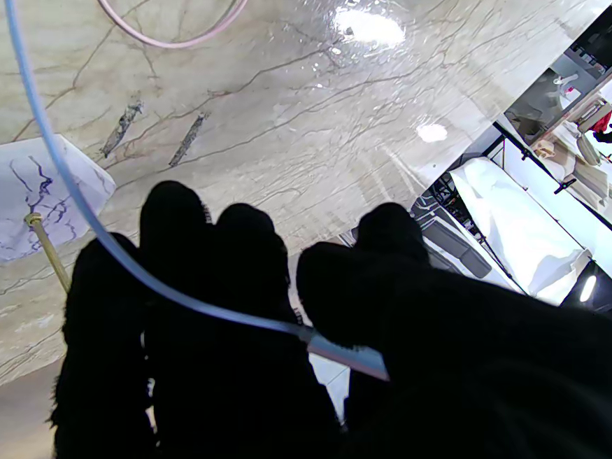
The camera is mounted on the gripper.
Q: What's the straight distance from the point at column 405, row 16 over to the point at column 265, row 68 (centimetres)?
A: 14.2 centimeters
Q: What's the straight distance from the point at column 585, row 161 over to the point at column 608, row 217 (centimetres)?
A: 33.5 centimeters
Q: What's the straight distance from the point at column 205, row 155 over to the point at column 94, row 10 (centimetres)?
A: 14.1 centimeters
